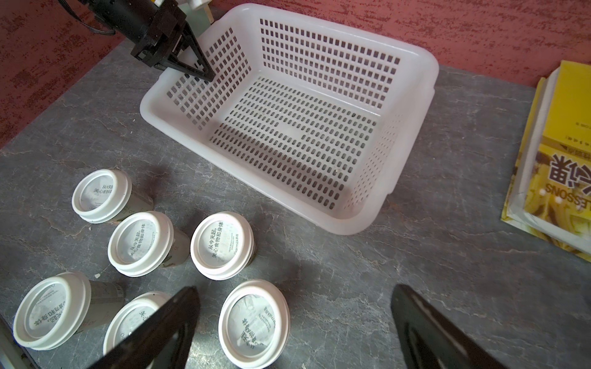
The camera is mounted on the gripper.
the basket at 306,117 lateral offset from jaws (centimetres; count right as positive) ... +2.4
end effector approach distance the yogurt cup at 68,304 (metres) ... 0.080
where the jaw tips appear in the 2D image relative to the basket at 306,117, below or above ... below
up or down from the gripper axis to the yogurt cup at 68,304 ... down
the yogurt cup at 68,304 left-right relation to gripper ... left
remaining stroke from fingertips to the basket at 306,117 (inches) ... 12.8
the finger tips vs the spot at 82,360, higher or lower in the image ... higher
